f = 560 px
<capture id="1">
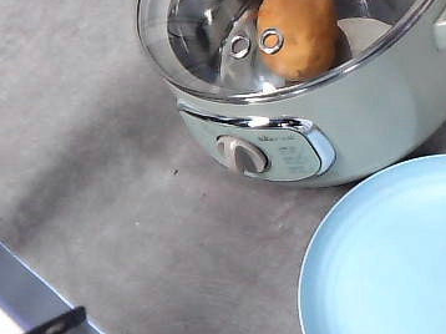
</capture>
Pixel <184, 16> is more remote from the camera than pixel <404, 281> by 9 centimetres.
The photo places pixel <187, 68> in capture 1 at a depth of 44 centimetres.
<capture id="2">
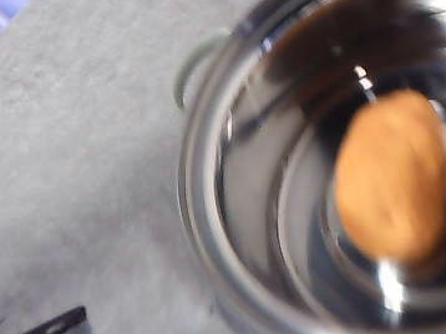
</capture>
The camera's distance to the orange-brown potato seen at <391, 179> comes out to 28 centimetres.
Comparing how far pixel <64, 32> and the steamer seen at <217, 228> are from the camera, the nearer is the steamer seen at <217, 228>.
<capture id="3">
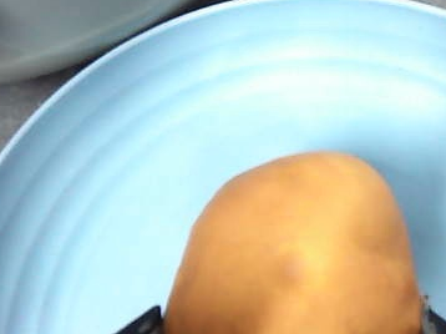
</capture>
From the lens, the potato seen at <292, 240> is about 11 centimetres away.
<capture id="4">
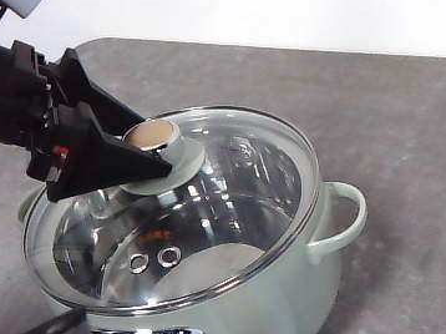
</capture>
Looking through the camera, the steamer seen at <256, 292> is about 38 centimetres away.
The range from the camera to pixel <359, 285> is 51 centimetres.
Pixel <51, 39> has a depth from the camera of 118 centimetres.
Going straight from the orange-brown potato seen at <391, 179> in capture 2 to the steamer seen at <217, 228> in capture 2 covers 9 centimetres.
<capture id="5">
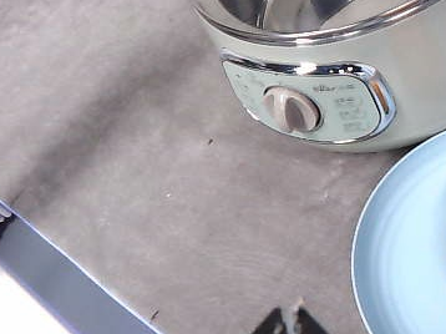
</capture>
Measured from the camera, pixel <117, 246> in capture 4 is 53 centimetres away.
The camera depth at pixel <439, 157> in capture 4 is 61 centimetres.
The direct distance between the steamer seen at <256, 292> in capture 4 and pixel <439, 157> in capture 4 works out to 33 centimetres.
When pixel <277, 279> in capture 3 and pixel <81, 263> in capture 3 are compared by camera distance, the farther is pixel <81, 263> in capture 3.
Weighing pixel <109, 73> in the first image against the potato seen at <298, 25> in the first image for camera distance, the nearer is the potato seen at <298, 25> in the first image.
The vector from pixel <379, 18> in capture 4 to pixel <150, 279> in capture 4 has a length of 49 centimetres.
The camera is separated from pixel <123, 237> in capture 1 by 53 centimetres.
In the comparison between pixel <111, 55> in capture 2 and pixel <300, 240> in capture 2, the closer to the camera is pixel <300, 240> in capture 2.
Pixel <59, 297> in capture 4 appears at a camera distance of 40 centimetres.
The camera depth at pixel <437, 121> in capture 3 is 16 centimetres.
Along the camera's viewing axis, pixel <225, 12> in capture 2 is 56 centimetres out.
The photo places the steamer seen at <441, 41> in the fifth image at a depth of 32 centimetres.
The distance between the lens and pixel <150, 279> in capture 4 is 54 centimetres.
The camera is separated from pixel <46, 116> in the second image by 61 centimetres.
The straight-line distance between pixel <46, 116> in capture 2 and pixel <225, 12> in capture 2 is 21 centimetres.
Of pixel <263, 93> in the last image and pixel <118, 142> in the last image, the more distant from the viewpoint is pixel <118, 142> in the last image.
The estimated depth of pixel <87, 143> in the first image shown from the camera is 62 centimetres.
